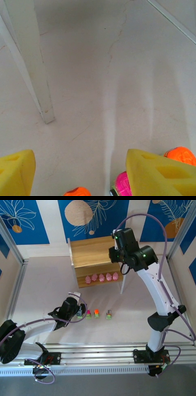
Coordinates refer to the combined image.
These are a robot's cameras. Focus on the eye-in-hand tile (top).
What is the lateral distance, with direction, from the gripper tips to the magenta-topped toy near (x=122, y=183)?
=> Estimate: 4 cm right.
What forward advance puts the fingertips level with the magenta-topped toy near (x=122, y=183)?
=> Around 2 cm to go.
